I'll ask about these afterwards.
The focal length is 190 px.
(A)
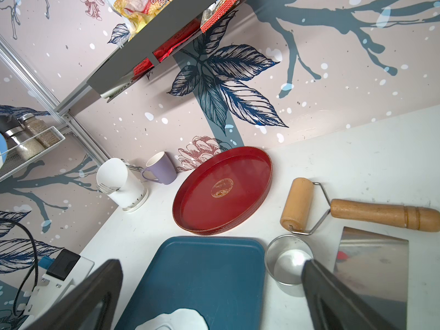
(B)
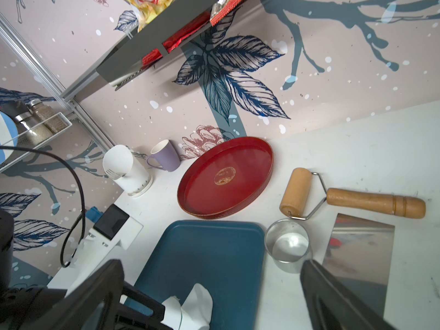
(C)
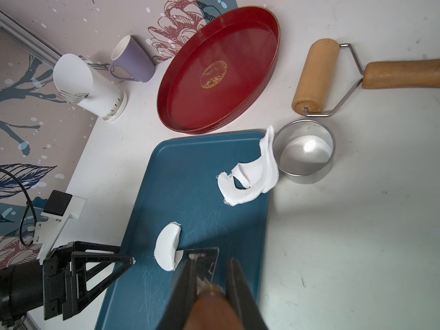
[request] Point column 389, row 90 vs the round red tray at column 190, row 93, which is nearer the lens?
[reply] point column 389, row 90
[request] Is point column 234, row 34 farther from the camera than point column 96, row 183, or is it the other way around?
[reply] point column 96, row 183
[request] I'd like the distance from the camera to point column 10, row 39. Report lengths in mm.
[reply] 536 mm
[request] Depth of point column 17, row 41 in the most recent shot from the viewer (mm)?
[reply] 541 mm
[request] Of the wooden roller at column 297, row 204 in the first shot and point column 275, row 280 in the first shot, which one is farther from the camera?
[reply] the wooden roller at column 297, row 204 in the first shot
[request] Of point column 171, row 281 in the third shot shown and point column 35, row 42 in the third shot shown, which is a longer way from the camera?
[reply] point column 35, row 42 in the third shot shown
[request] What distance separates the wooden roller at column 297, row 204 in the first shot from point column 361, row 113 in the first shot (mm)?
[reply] 307 mm
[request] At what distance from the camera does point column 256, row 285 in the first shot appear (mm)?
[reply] 291 mm
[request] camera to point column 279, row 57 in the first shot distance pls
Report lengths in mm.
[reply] 455 mm
